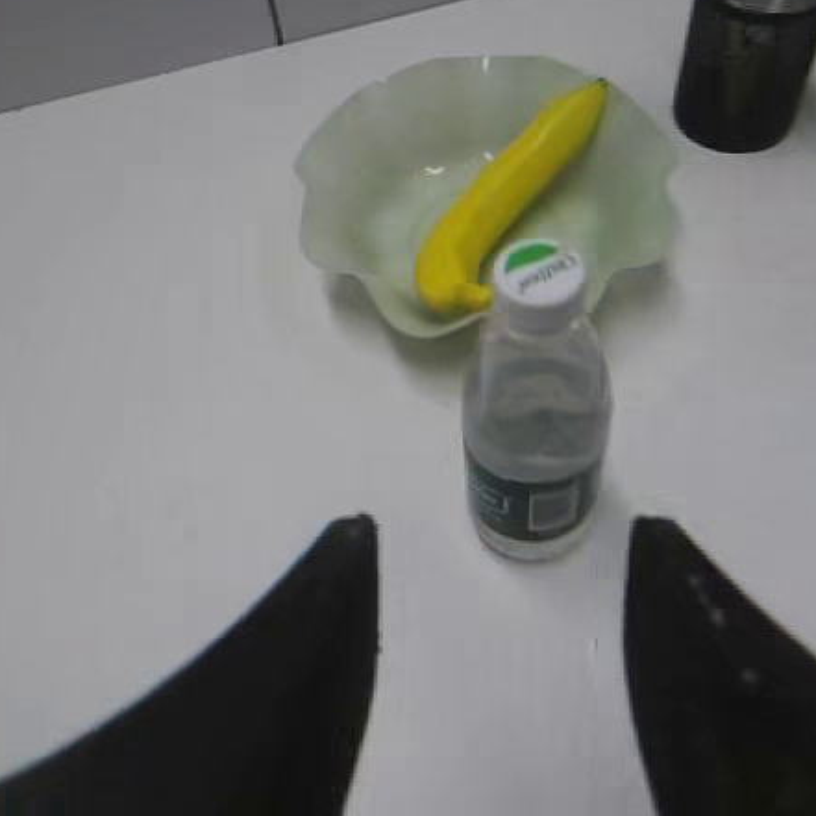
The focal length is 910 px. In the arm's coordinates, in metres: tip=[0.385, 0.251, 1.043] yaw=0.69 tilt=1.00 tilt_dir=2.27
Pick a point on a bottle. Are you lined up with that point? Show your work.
Bottle: at (533, 417)
Where the gripper would land if lowered vertically: below the picture
Offset right in the picture ≈ 0.015 m
Offset up in the picture ≈ 0.128 m
Picture right, in the arm's axes = (cos(yaw), sin(yaw)) = (cos(0.69), sin(0.69)) = (0.771, 0.637)
Picture up, in the arm's axes = (-sin(yaw), cos(yaw)) = (-0.637, 0.771)
Move = offset right × picture right + offset up × picture up = 0.015 × (0.771, 0.637) + 0.128 × (-0.637, 0.771) = (-0.070, 0.108) m
Target = tip + move = (0.385, 0.251) + (-0.070, 0.108) = (0.315, 0.359) m
Distance to move = √((-0.070)² + 0.108²) = 0.129 m
Lined up (within 0.02 m)? 0.129 ≥ 0.02, so no
